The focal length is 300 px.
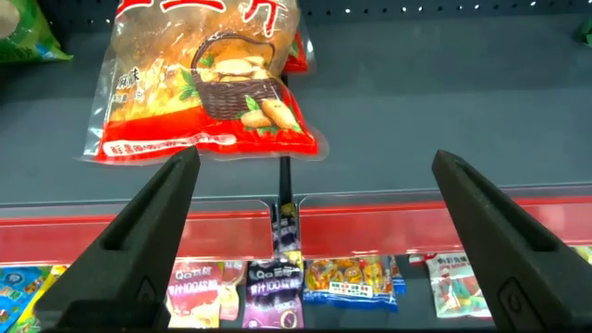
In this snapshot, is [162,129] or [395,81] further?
[395,81]

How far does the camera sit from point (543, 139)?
0.690 ft

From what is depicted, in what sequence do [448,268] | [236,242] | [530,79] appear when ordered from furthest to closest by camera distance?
[448,268] → [530,79] → [236,242]

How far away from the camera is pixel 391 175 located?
191 mm

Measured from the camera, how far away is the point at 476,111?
233 millimetres

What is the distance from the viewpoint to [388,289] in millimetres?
452

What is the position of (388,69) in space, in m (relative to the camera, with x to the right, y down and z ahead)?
(0.086, -0.092, 0.276)

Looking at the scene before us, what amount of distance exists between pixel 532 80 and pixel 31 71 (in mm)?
459

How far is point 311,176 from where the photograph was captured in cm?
19.2

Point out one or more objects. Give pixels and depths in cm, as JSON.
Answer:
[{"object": "red price rail", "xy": [388, 225], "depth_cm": 17.9}]

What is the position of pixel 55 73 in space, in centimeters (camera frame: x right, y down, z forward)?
(-22.8, -9.3, 29.1)

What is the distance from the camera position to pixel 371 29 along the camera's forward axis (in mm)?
331

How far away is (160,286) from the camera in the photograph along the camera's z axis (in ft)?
0.281

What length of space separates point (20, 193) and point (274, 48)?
0.618 feet

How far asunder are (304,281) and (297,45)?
0.346 meters

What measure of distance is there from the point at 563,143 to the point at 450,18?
0.208 metres

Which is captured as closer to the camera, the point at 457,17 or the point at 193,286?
the point at 457,17

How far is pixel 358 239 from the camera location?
0.181 m
